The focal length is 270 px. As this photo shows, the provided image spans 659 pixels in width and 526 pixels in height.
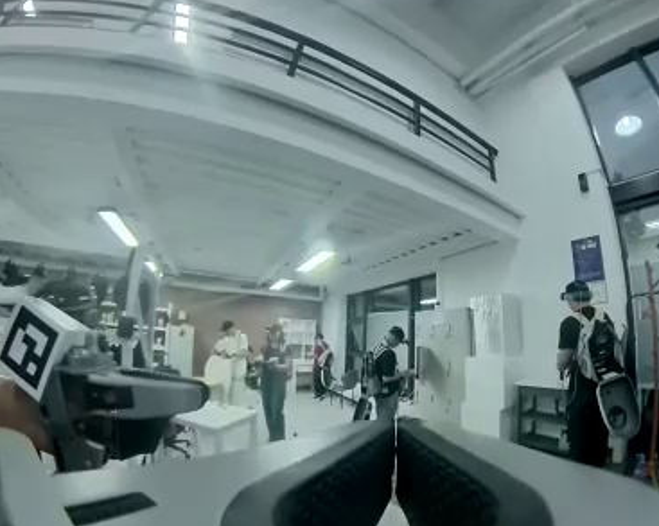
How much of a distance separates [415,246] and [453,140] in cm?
172.5

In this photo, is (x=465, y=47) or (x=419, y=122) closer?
(x=419, y=122)

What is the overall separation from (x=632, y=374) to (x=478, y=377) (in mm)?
1481

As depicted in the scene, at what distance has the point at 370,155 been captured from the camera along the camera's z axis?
195.0 cm

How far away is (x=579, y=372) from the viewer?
1283 millimetres

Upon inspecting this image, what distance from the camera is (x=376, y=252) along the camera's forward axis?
14.770 ft

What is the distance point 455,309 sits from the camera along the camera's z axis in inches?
113.11

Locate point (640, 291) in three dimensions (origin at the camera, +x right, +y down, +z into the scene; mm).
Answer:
(2806, 206, 1469)

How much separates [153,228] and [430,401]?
4422 mm

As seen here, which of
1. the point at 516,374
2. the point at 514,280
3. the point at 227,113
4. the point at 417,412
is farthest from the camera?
the point at 417,412

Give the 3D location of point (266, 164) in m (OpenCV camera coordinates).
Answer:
(-0.559, -0.849, 2.360)

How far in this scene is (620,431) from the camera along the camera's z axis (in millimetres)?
935

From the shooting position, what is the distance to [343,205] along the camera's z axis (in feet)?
8.394

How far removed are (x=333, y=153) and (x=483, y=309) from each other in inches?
86.33

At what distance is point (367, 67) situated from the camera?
7.715 feet

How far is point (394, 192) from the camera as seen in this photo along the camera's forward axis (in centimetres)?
216.1

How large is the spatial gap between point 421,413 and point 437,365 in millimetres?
734

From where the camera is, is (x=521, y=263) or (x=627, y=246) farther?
(x=521, y=263)

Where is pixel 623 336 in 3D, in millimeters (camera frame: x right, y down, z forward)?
(2423, 589, 1380)

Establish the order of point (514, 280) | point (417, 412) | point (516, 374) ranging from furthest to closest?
point (417, 412), point (514, 280), point (516, 374)

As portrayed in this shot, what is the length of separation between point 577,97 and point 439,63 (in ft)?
6.248

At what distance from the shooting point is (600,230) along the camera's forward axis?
175.9cm

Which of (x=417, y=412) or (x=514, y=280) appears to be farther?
(x=417, y=412)
